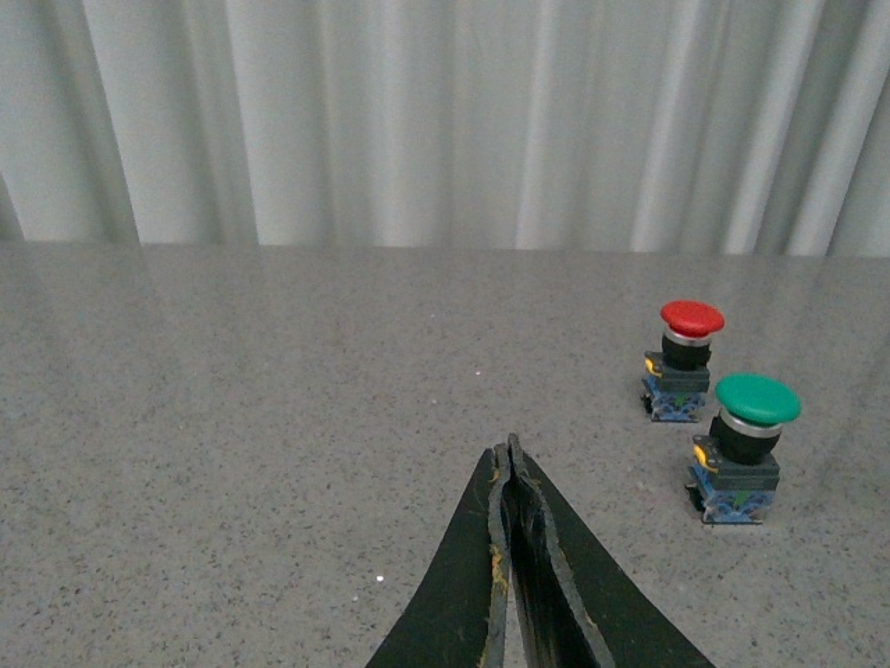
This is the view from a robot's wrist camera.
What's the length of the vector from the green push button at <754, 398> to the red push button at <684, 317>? 9.0 centimeters.
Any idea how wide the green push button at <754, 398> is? 3.6 centimeters.
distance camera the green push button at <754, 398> 26.3 centimeters.
